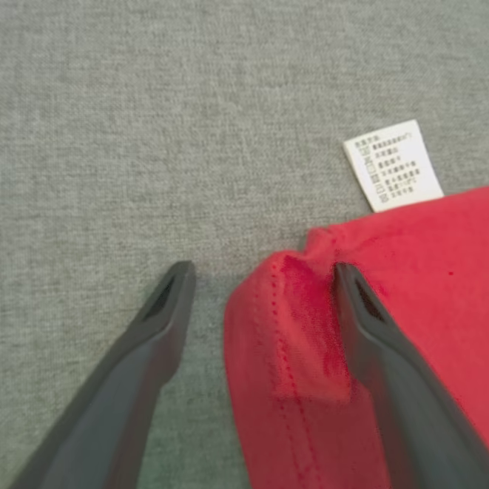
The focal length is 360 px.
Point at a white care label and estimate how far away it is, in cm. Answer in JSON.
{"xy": [389, 160], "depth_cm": 11.3}
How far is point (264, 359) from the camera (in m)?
0.089
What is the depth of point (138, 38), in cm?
10.9
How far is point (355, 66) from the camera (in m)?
0.120
